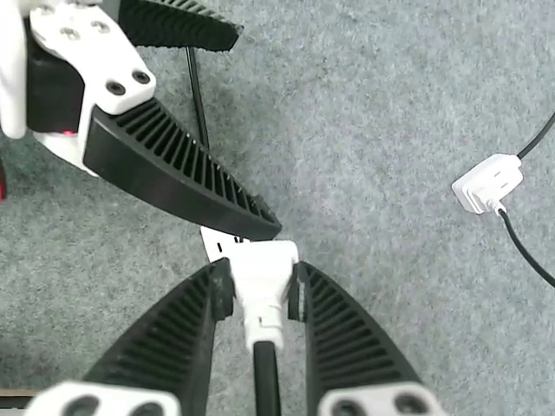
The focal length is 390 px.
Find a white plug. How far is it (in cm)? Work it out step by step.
Location: (480, 190)
Endpoints: (463, 206), (519, 167)
Size in the image = sqrt((519 - 463)^2 + (206 - 167)^2) = 68 px
Physical size: about 5.5 cm
Distance from the camera = focal length * physical size / size in the image = 390 * 5.5 / 68 = 31.5 cm
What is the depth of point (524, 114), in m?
0.363
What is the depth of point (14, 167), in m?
0.243
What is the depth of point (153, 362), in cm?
8.4
